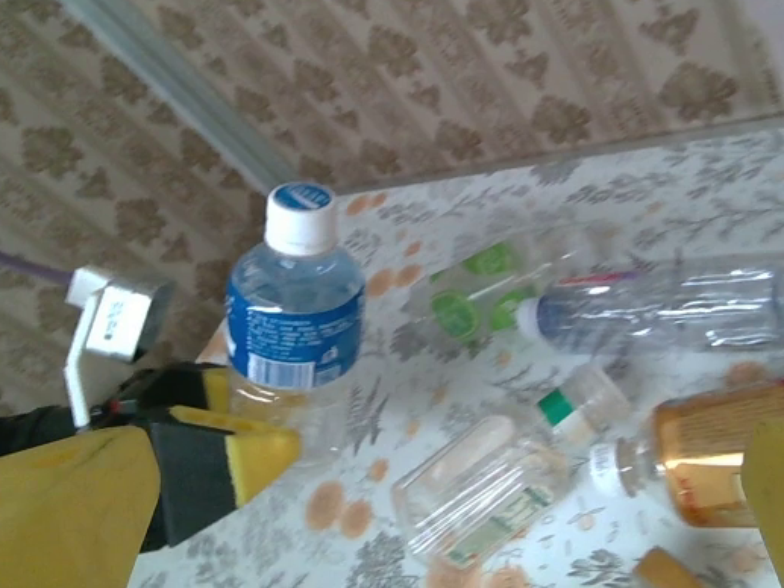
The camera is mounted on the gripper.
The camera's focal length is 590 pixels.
Explaining to a person looking back at the camera: is the green cap located at column 557, row 408 on their right or left relative to the amber bottle located at column 713, row 456?
right
Dragging both straight at the camera, does the blue-labelled bottle located at column 294, row 323 reach it before the green-labelled bottle located at column 476, row 294?
yes
Going to the blue-labelled bottle located at column 294, row 323 and then back again, does the gripper move leftward first, in the camera's view?
yes
Do you agree or disagree: the gripper isn't to the left of the green cap located at column 557, row 408 in the wrist camera image.
disagree
Sorting objects by depth in ascending order, with depth measured from the camera, which comes last, the blue-labelled bottle located at column 294, row 323 or the green-labelled bottle located at column 476, row 294?
the green-labelled bottle
If the gripper visits the blue-labelled bottle located at column 294, row 323 and then comes home, is the homeward part of the trip rightward as seen from the wrist camera?
yes
